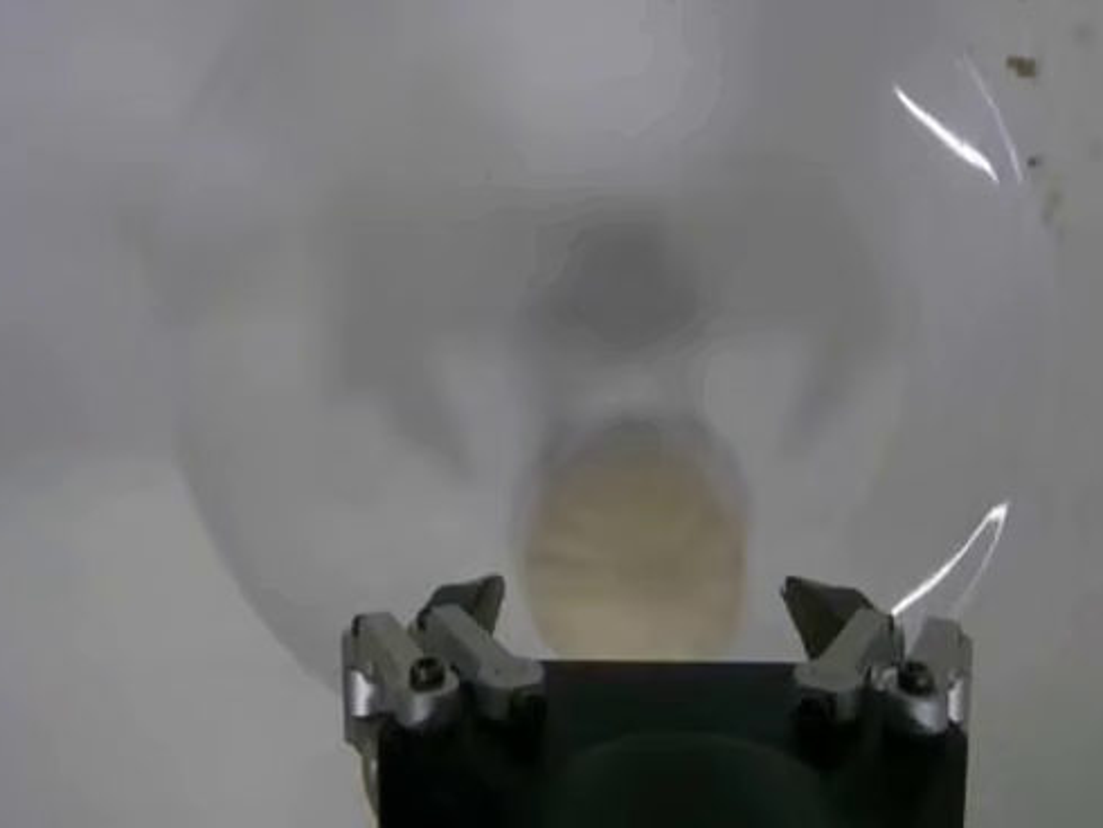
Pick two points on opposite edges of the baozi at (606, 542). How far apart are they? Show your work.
Actual size ≈ 8.1 cm
Opposite edges: (527, 542), (741, 542)
Size in pixels = 741 − 527 = 214 px
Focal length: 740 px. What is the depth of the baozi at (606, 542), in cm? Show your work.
Depth = focal length × actual size / size in pixels = 740 × 8.1 / 214 = 28.0 cm
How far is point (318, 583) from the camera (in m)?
0.265
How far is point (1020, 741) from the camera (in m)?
0.313
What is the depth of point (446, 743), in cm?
13.6
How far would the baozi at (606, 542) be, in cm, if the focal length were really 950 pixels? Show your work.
Depth = focal length × actual size / size in pixels = 950 × 8.1 / 214 = 36.0 cm
